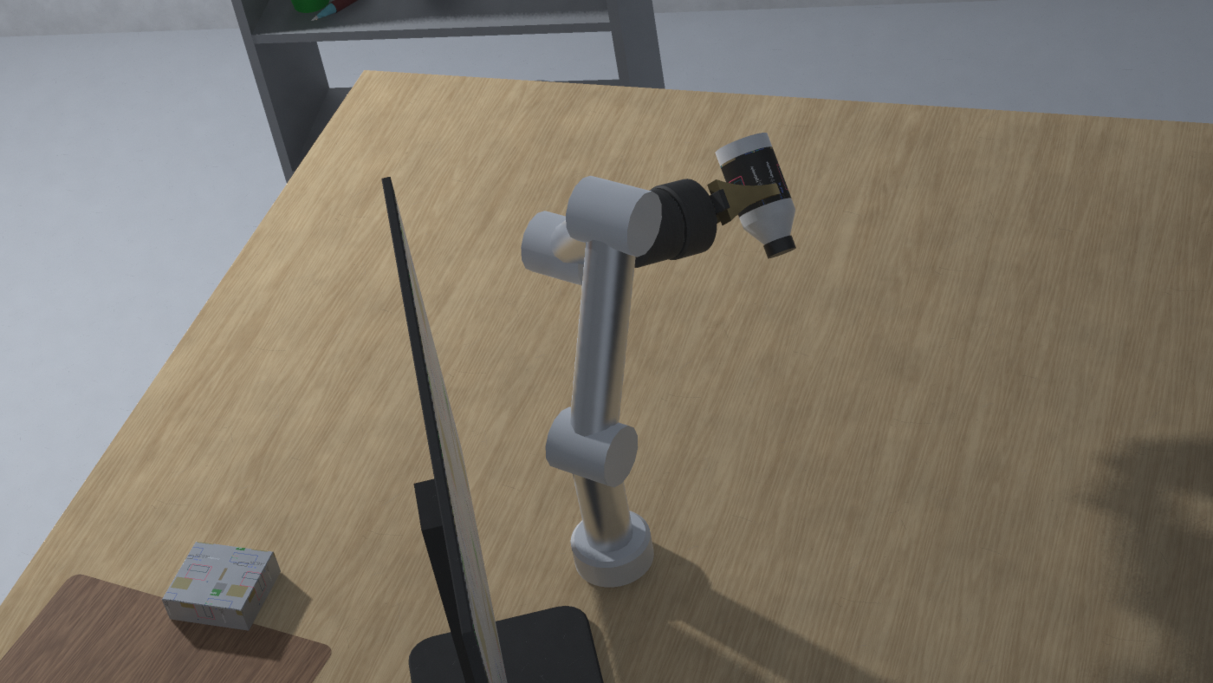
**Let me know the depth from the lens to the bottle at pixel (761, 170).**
2.01 m

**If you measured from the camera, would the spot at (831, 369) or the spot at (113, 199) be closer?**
the spot at (831, 369)

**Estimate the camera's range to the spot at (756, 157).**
2.01 m

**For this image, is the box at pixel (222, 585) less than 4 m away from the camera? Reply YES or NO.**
YES

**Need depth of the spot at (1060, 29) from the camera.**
4.04 m

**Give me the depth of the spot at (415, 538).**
2.02 m

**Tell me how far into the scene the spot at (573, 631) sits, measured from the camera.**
1.88 m

